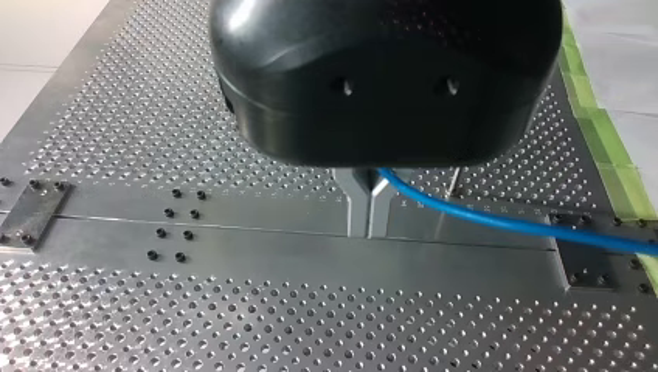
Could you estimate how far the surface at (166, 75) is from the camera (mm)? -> 732 millimeters
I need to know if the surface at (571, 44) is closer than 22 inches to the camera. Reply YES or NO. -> NO
